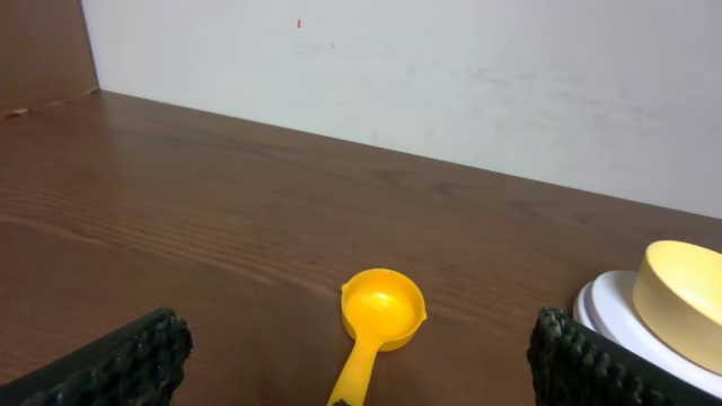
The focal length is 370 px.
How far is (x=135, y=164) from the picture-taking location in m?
0.446

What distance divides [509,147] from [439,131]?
4.47 inches

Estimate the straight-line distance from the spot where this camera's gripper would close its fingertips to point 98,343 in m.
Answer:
0.057

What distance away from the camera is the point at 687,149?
21.38 inches

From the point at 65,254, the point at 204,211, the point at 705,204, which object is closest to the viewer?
the point at 65,254

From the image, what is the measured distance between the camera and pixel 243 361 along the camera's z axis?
251 millimetres

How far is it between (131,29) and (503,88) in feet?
1.917

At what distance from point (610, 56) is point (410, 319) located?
1.521 feet

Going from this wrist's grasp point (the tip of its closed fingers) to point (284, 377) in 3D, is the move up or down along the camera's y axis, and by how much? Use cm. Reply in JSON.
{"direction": "down", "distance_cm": 8.3}

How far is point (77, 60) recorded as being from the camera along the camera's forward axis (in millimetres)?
579

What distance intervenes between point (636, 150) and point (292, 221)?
0.529 meters

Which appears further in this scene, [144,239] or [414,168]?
[414,168]

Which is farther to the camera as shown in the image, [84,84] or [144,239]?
[84,84]

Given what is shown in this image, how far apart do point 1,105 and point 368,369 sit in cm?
59.9

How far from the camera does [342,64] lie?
552 mm

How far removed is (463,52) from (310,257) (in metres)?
0.368

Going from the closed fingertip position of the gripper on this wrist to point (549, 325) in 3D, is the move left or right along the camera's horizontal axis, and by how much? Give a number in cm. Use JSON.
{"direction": "right", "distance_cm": 4.8}

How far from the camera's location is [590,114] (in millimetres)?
537

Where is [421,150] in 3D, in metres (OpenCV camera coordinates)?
(0.095, -0.087, 0.605)

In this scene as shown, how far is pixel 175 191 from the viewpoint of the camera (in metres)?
0.410

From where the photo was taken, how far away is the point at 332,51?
1.787 feet

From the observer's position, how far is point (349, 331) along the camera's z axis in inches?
11.09

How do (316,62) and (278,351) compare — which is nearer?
(278,351)

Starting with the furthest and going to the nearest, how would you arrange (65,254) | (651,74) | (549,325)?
(651,74) → (65,254) → (549,325)

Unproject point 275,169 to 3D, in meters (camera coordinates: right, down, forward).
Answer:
(-0.116, -0.045, 0.483)

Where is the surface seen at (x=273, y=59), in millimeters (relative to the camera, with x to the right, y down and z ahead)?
(-139, -223, 564)

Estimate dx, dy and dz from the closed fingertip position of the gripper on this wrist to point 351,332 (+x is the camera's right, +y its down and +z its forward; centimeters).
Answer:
(-0.8, 6.5, 18.5)
